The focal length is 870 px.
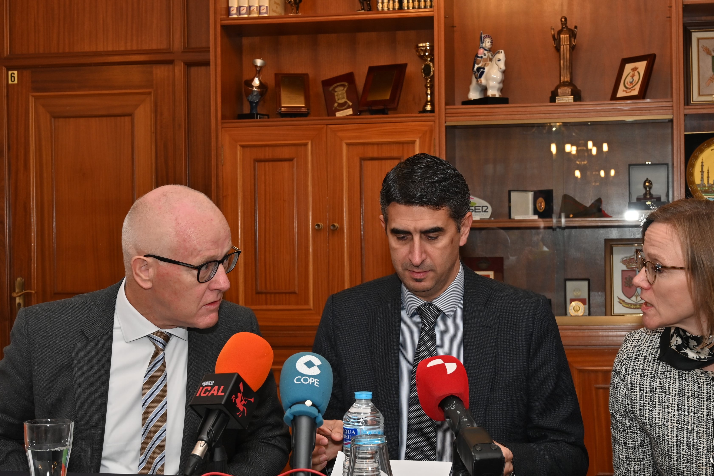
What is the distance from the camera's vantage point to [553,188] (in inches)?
157

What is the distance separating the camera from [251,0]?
4107 millimetres

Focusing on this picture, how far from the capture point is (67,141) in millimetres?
4760

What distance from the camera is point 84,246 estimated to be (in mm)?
4716

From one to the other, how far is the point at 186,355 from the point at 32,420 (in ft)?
1.21

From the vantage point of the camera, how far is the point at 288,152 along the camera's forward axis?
404cm

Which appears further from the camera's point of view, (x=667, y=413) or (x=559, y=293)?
(x=559, y=293)

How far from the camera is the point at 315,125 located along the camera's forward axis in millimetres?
4020

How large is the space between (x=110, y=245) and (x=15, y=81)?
40.7 inches

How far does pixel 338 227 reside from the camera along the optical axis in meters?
3.98

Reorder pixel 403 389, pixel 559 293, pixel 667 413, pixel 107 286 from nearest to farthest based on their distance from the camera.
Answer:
pixel 667 413
pixel 403 389
pixel 559 293
pixel 107 286

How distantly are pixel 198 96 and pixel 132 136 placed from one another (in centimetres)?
42

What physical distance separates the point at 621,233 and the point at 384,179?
1901 mm

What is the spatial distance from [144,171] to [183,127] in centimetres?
31

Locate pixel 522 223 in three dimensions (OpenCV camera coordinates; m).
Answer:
(0.76, -0.07, 4.00)

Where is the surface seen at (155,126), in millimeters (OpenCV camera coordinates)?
(-1047, -580, 4644)

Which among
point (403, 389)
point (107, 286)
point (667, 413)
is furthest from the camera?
point (107, 286)

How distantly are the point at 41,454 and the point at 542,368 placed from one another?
1215mm

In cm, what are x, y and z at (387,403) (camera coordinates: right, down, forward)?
(8, 43, 226)

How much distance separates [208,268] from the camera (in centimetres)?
203

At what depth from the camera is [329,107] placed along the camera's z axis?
428cm

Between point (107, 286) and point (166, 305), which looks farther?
point (107, 286)
